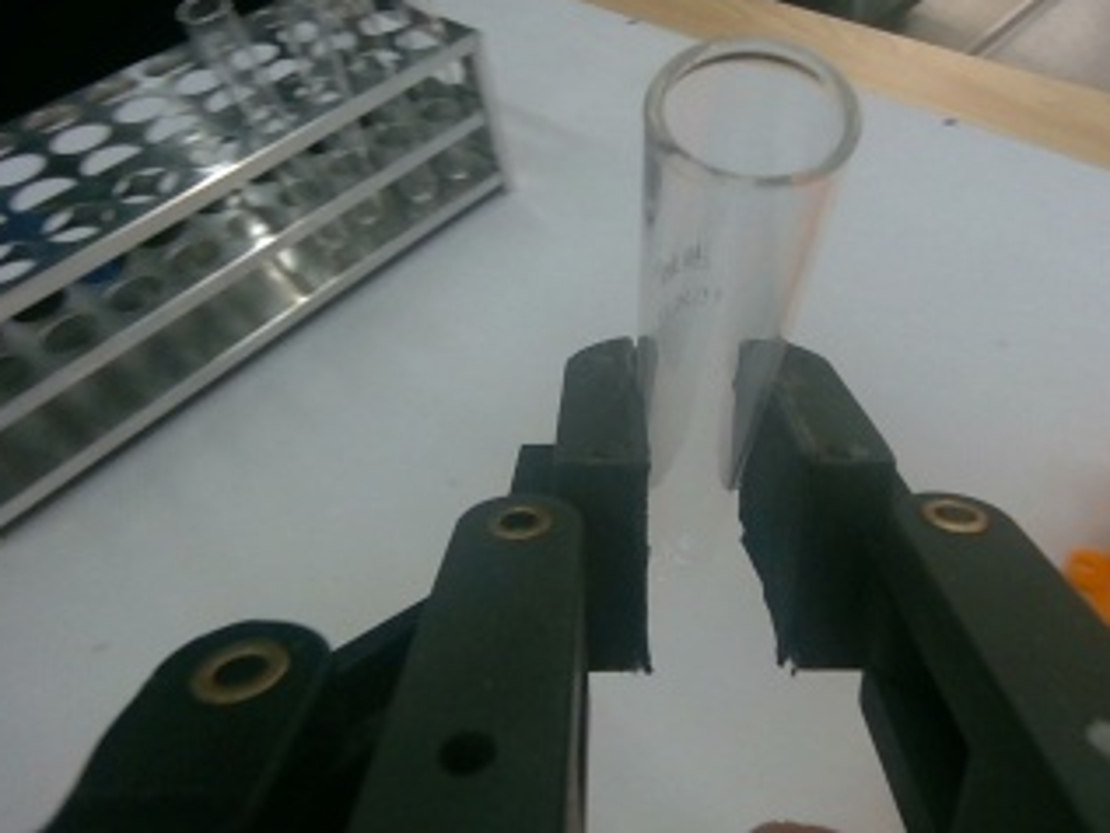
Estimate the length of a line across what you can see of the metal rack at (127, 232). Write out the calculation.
True size ≈ 11.6 cm
Opposite edges: (65, 99), (247, 356)
Apparent size = √((247 - 65)² + (356 - 99)²) = 315 px
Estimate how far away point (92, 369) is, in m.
0.246
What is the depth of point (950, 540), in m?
0.071
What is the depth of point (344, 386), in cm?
28.2
